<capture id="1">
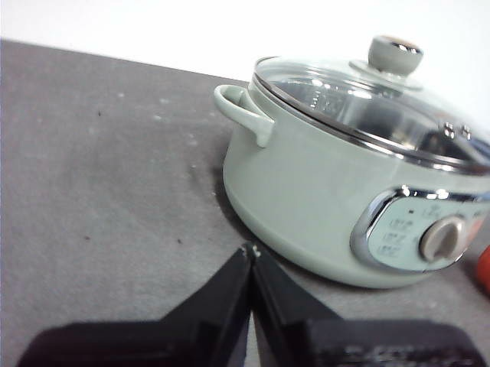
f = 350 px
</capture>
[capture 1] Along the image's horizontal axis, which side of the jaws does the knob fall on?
right
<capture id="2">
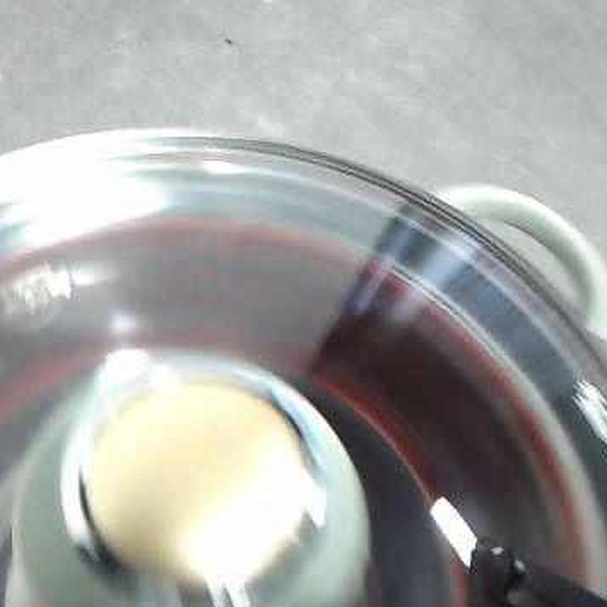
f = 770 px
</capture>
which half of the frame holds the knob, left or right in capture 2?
left
